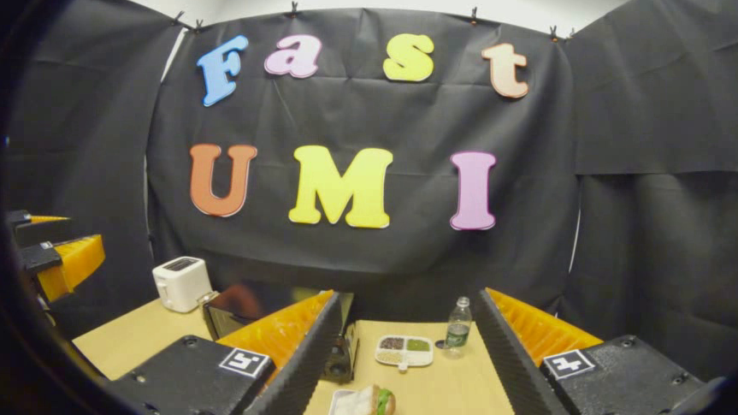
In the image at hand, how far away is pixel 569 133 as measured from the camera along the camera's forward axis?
0.82m

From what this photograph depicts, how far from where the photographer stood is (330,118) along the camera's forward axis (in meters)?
0.91

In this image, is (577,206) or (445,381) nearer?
(445,381)

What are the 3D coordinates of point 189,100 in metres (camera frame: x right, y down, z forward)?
(-0.795, -0.483, 0.894)

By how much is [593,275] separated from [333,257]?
942 millimetres

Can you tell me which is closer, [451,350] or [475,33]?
[451,350]

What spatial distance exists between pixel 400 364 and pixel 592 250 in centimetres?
78.3

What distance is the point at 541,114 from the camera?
2.749 feet

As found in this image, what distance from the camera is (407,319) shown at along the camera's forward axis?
35.97 inches

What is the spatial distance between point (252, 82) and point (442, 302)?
1185 millimetres

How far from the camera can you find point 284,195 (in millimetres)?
938

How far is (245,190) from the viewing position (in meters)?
0.94

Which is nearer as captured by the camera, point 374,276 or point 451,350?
point 451,350

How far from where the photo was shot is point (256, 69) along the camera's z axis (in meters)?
0.91

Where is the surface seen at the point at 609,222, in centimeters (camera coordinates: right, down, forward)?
(79.8, 8.0, 65.6)

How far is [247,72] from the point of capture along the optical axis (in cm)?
90.7

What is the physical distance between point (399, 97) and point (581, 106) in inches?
28.96

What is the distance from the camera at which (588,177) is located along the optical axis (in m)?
0.76

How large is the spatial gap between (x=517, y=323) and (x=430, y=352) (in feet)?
2.28

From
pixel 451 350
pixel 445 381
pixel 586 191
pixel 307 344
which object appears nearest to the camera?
pixel 307 344

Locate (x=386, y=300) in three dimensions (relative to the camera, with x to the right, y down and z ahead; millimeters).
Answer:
(51, 374, 916)

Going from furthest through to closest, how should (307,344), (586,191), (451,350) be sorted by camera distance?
(586,191)
(451,350)
(307,344)

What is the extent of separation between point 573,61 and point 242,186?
1.48 m
